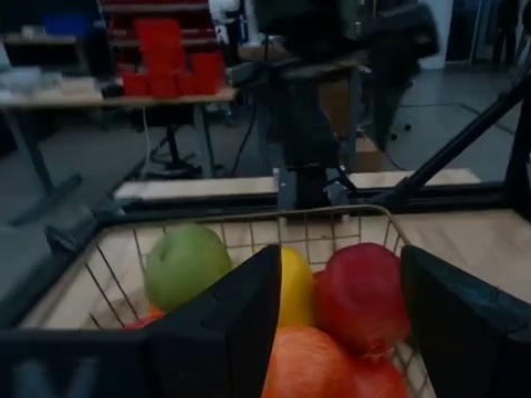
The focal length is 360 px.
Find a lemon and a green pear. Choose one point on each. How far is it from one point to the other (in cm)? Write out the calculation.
Lemon: pixel (295, 315), depth ≈ 28.8 cm
Green pear: pixel (187, 255), depth ≈ 29.7 cm
Offset across the image ≈ 10.2 cm
Depth offset = 29.7 - 28.8 = 0.9 cm
Distance = √(offset across the image² + depth offset²) = √(10.2² + 0.9²) = 10.2 cm
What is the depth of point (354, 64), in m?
0.30
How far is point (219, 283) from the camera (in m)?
0.08
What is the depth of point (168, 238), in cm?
31.4
